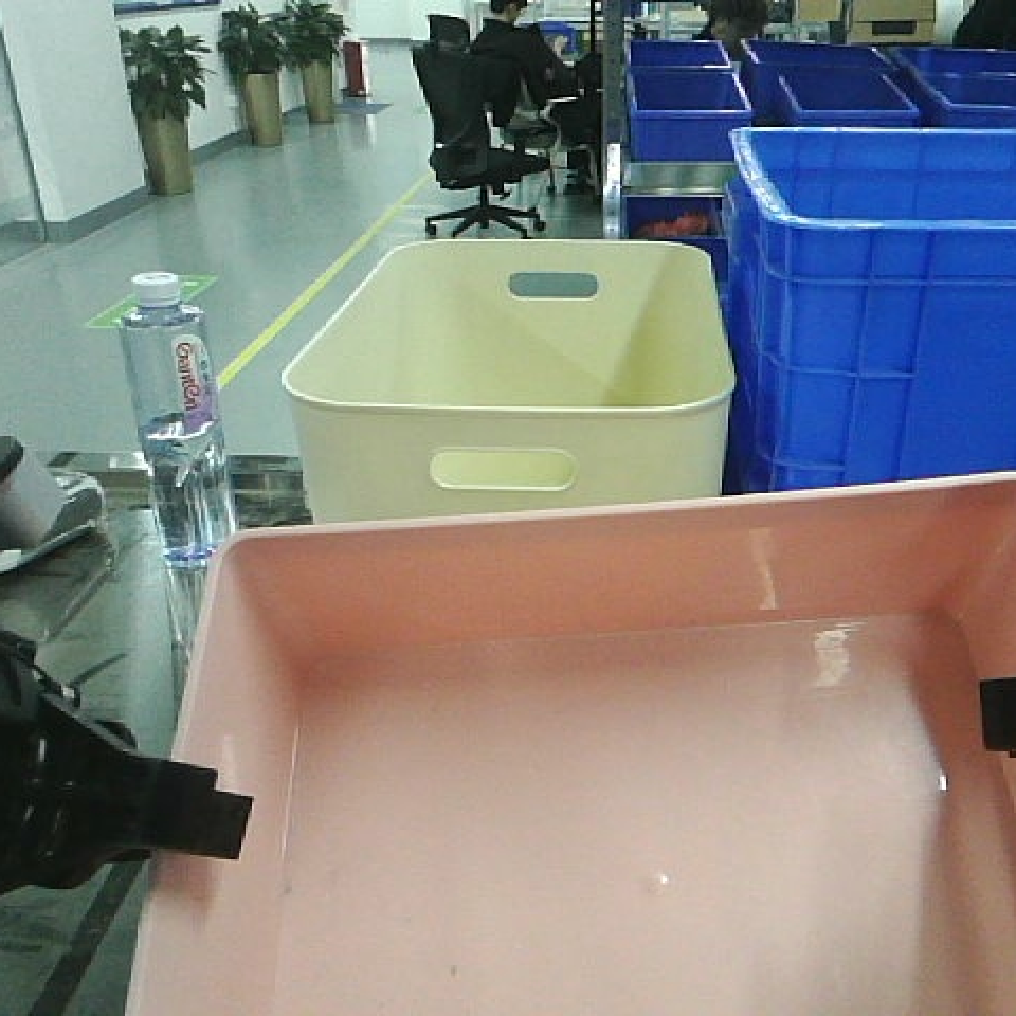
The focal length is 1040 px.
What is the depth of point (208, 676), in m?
0.374
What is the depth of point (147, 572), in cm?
85.2
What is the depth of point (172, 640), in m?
0.762
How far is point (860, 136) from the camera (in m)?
0.788
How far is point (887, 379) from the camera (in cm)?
54.9
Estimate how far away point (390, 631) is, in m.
0.465
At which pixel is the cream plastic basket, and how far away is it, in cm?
(422, 377), 87.9 cm
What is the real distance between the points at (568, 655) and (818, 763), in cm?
11.9
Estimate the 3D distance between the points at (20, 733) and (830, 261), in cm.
41.1
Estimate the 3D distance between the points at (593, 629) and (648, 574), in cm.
5.1
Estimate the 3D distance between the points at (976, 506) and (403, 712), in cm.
25.8
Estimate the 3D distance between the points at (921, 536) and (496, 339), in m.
0.537
